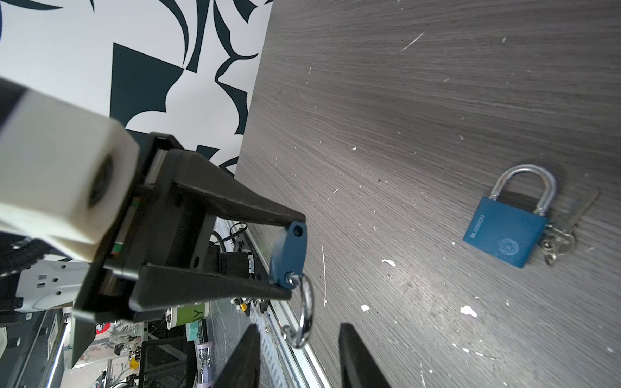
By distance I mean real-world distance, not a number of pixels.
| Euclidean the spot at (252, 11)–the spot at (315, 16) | 29 cm. |
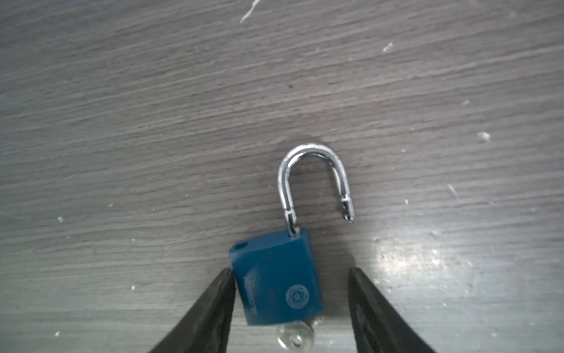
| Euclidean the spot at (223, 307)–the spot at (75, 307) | 12 cm. |
